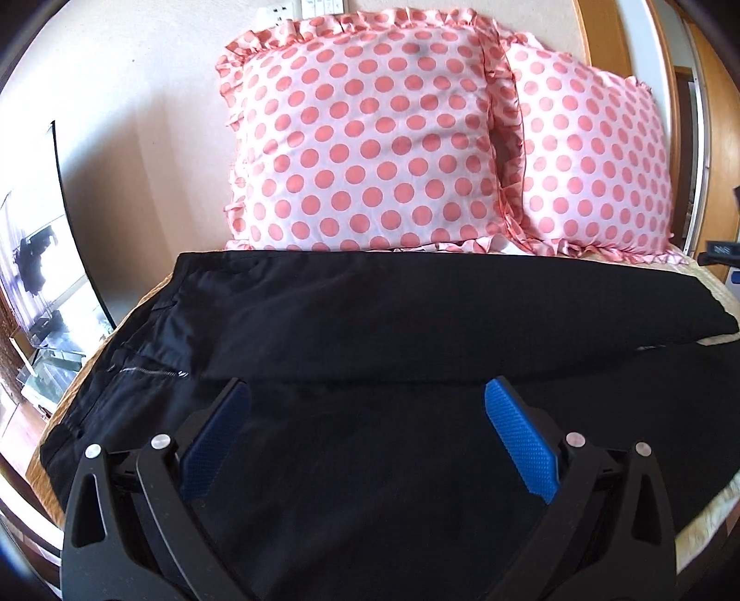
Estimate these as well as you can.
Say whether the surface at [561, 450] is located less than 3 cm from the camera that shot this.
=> No
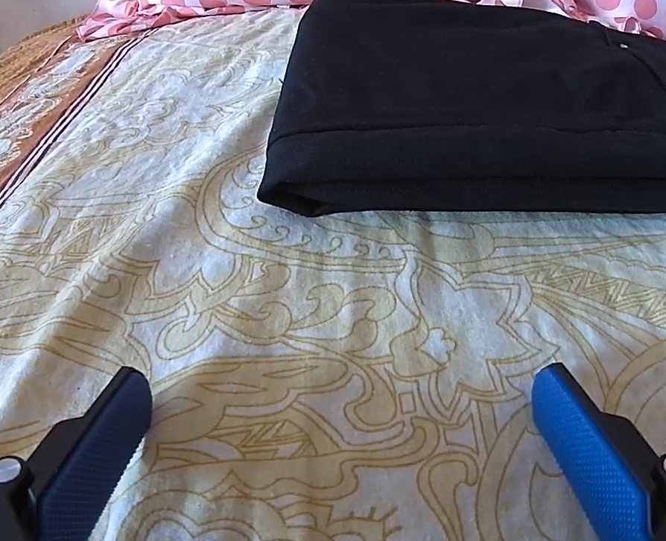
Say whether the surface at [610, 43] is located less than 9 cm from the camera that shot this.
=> No
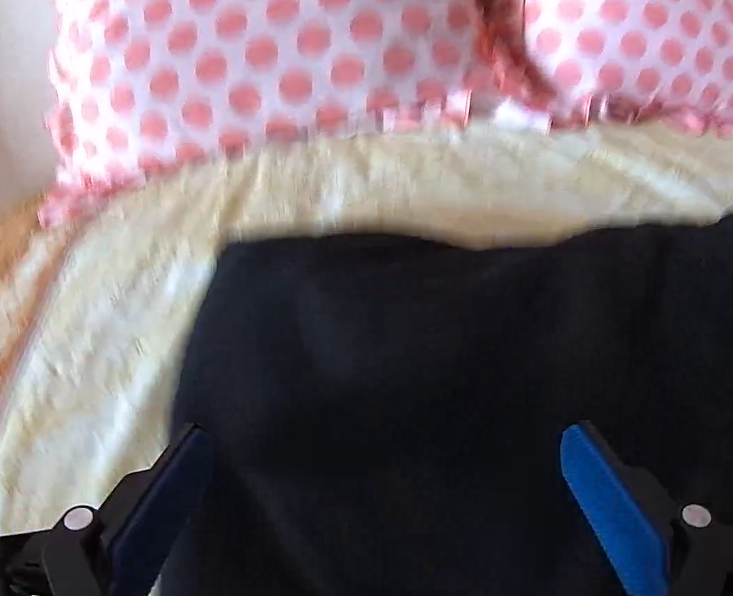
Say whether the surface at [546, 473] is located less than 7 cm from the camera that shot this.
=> No
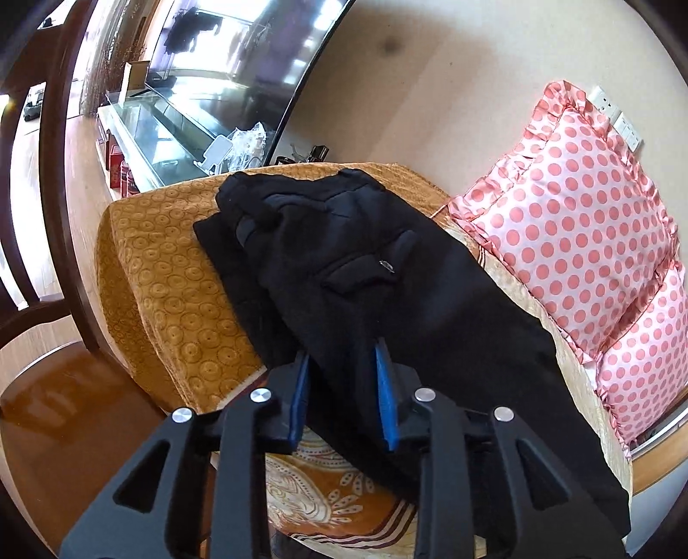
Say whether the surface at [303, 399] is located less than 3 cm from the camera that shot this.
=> No
